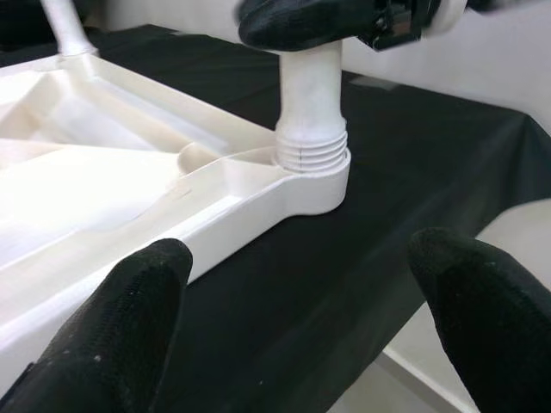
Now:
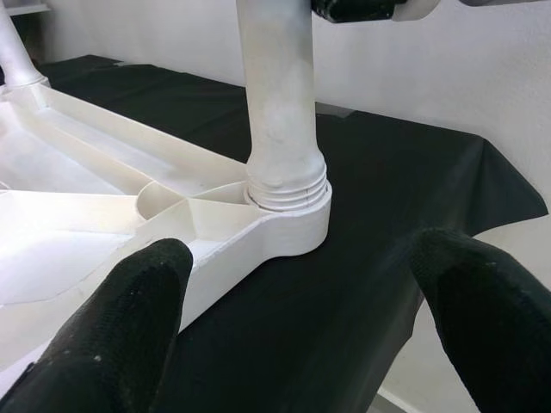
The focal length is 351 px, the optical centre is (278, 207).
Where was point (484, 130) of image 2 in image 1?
[529, 106]
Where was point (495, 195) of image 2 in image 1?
[531, 173]
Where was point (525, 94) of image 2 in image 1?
out of view
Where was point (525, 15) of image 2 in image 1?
out of view
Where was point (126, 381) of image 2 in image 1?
on the gripper
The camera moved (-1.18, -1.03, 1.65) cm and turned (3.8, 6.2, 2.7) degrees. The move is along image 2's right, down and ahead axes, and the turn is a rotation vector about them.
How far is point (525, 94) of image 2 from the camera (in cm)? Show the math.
Match in image 1: out of view, so can't triangulate
Depth by eye: about 35.6 cm
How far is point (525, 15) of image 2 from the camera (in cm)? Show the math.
Match in image 1: out of view, so can't triangulate
Depth by eye: about 33.0 cm
